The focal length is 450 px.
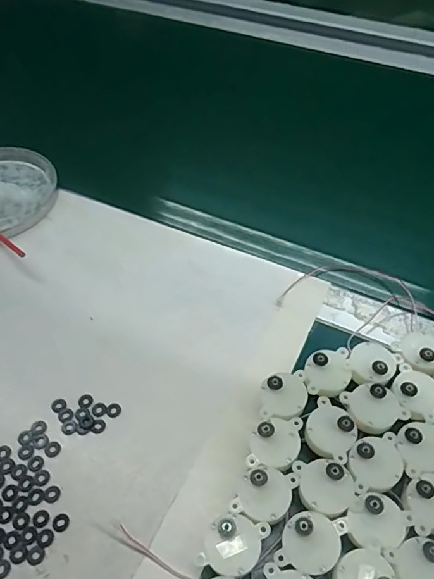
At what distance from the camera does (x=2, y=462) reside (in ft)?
0.98

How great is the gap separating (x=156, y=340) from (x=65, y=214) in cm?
17.6

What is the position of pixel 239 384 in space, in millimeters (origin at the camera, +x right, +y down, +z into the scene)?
(17, 74, 332)

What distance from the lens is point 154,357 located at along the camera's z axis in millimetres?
354

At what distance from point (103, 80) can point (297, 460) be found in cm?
104.8

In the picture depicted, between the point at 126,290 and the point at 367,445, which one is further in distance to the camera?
the point at 126,290

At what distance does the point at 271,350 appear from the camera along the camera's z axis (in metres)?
0.35

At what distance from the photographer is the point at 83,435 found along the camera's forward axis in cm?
31.2

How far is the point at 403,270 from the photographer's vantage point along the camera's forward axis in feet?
3.28

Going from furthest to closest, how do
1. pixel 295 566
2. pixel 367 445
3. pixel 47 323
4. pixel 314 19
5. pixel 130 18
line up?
1. pixel 130 18
2. pixel 314 19
3. pixel 47 323
4. pixel 367 445
5. pixel 295 566

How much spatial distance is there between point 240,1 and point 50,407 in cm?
72.3

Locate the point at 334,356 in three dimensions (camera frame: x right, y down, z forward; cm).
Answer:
(8.3, 5.1, 31.6)

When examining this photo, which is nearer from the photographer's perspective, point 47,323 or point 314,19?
point 47,323

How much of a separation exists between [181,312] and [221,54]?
0.70 m

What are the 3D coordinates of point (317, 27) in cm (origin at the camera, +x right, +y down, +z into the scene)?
(15.2, -38.7, 71.5)

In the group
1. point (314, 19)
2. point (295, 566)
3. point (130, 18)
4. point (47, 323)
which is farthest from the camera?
point (130, 18)

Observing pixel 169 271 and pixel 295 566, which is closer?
pixel 295 566

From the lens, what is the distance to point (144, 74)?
1022 mm

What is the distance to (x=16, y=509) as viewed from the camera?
0.919 feet

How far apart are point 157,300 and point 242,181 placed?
0.73m

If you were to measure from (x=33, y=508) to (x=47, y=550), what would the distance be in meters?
0.03

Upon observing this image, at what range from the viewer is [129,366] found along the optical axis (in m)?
0.35

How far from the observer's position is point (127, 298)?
386mm
